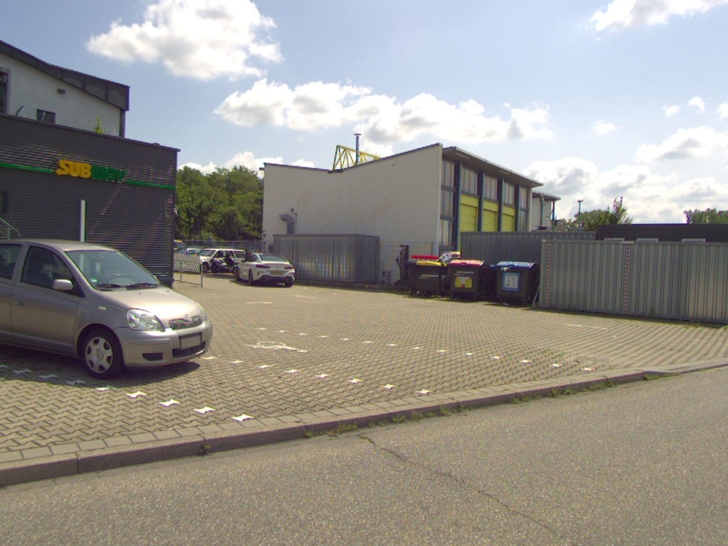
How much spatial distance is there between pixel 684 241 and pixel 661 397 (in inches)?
480

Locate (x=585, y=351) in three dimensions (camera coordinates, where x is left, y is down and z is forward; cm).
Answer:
(-370, 127, 1030)

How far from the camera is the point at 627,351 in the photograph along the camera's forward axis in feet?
35.7

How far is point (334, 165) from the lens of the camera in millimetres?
30350

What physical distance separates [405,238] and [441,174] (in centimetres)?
340

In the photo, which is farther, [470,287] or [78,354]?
[470,287]

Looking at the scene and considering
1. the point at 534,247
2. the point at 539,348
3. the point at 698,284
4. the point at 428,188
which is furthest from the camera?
the point at 428,188

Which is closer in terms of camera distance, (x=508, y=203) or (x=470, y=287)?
(x=470, y=287)

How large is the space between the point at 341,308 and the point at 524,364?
681cm

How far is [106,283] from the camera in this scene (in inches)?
252

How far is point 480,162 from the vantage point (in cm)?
3125

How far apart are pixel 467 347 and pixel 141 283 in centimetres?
535

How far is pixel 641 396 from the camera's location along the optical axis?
24.3ft

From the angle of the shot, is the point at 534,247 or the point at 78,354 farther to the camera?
the point at 534,247

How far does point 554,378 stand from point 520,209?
33195 millimetres

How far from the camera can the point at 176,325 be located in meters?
6.61

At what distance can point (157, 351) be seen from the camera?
20.6 ft

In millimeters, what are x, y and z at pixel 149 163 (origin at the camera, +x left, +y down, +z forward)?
(7393, -3633, 18927)

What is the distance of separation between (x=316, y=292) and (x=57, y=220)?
8539 millimetres

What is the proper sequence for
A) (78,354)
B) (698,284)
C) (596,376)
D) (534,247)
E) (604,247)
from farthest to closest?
1. (534,247)
2. (604,247)
3. (698,284)
4. (596,376)
5. (78,354)

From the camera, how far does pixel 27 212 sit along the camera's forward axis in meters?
15.5

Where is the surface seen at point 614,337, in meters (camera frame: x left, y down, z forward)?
(-5.09, 1.26, 12.55)

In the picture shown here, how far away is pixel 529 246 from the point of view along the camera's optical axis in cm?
2280
